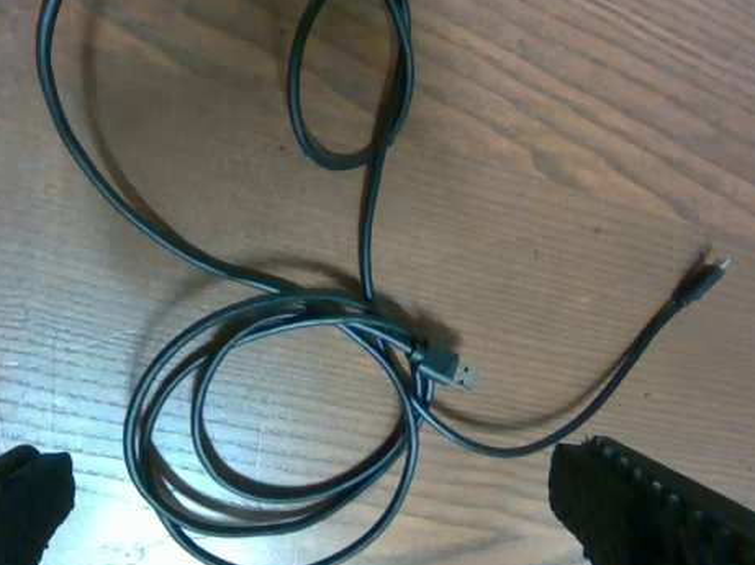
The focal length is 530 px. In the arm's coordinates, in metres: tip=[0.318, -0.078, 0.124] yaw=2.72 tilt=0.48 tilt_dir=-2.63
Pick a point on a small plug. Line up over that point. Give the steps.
Small plug: at (701, 280)
Going straight down, the gripper lands at: (214, 339)
Error right in the picture: about 0.261 m
Error up in the picture: about 0.022 m
Picture right, in the arm's axes = (cos(yaw), sin(yaw)) = (cos(2.72), sin(2.72)) = (-0.912, 0.409)
Picture up, in the arm's axes = (-sin(yaw), cos(yaw)) = (-0.409, -0.912)
Move = error right * picture right + error up * picture up = 0.261 * (-0.912, 0.409) + 0.022 * (-0.409, -0.912) = (-0.247, 0.087) m
Target = tip + move = (0.318, -0.078) + (-0.247, 0.087) = (0.071, 0.009) m
Length of the move = sqrt((-0.247)^2 + 0.087^2) = 0.262 m
Lined up already (within 0.02 m)? 0.262 >= 0.02, so no
